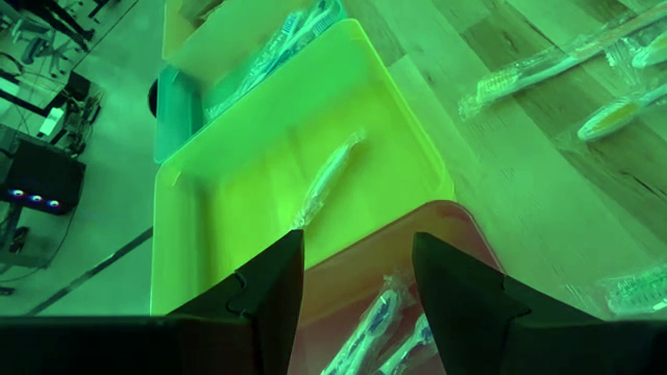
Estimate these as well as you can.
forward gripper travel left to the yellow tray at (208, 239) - 22.5 cm
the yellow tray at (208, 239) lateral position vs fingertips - 14.8 cm left
